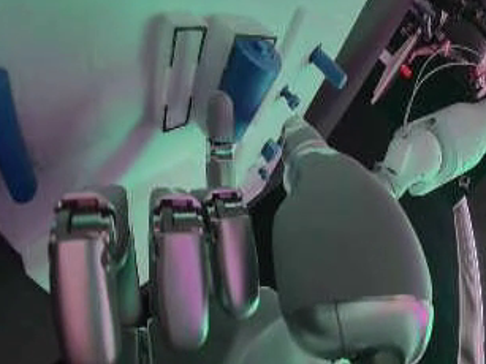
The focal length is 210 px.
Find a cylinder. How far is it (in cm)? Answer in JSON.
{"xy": [254, 64], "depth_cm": 11.5}
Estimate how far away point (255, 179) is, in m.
0.38
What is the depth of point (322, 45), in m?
0.23
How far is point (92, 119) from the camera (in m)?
0.09
